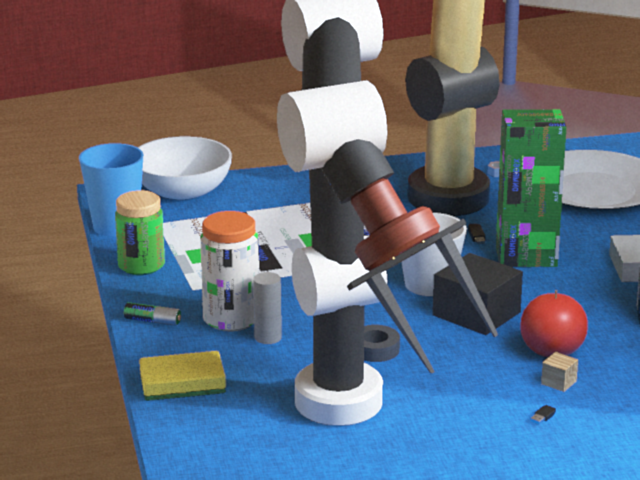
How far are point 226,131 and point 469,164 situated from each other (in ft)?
7.222

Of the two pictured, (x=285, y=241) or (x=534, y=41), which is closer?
(x=285, y=241)

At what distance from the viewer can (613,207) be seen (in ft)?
7.993

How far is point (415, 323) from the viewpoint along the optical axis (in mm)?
2181

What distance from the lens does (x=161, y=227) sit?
2289 millimetres

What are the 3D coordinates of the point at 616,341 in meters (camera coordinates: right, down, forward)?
(0.367, 0.126, 2.138)

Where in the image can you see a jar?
(139, 233)

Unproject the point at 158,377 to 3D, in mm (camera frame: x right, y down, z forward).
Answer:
(-188, 160, 2016)

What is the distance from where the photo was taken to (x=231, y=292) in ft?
6.999

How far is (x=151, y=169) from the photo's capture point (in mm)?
2564

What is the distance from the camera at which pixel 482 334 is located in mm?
2154

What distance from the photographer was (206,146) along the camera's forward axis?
258.0cm

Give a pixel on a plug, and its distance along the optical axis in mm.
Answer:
(543, 414), 1973 mm

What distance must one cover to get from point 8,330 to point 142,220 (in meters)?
1.457

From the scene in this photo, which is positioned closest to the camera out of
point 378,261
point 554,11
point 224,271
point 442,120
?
point 378,261

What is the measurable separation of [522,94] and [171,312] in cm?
159.4

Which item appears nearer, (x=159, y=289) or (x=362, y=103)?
(x=362, y=103)

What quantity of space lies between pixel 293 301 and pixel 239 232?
169 millimetres

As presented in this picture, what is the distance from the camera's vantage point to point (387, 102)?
479.0 cm
